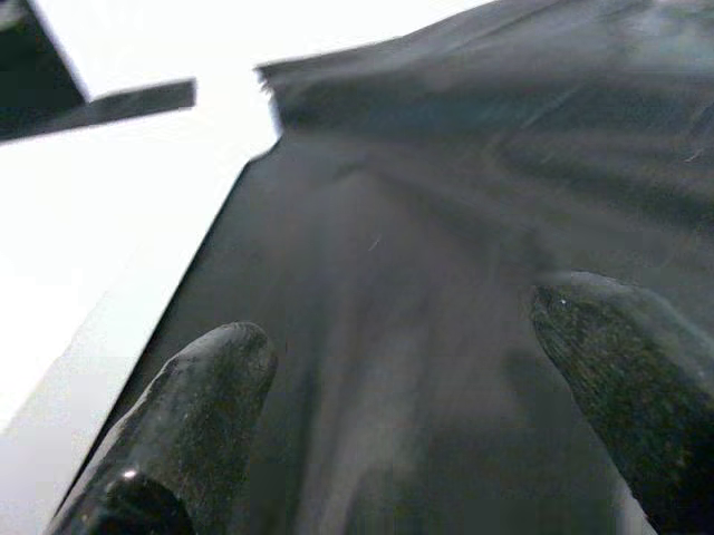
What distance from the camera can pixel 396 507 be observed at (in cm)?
13.8

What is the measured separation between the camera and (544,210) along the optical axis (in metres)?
0.25

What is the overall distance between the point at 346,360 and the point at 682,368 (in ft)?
0.43

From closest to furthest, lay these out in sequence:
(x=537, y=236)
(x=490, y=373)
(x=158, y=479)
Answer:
1. (x=158, y=479)
2. (x=490, y=373)
3. (x=537, y=236)

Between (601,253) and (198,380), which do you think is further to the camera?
(601,253)

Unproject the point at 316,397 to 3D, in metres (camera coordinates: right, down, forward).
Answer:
(-0.015, 0.051, 0.171)

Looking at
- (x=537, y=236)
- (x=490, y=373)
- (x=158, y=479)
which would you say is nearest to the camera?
(x=158, y=479)

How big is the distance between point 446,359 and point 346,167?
187mm

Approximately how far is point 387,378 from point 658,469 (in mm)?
114

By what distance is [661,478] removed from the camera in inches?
2.54

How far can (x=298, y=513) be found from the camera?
14.0cm

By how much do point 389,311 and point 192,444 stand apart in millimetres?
142

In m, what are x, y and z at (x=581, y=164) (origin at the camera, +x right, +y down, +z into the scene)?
(0.138, -0.060, 0.277)

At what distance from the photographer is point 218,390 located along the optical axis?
2.86 inches

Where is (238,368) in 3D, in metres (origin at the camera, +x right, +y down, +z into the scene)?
(-0.021, 0.019, 0.080)

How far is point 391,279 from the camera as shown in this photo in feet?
0.72

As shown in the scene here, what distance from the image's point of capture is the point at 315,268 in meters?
0.23

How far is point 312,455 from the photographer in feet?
0.51

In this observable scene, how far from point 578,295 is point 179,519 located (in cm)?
7.5

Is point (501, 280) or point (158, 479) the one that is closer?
point (158, 479)

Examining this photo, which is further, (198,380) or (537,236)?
(537,236)

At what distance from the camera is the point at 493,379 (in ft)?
0.54

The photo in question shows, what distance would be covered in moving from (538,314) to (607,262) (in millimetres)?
128
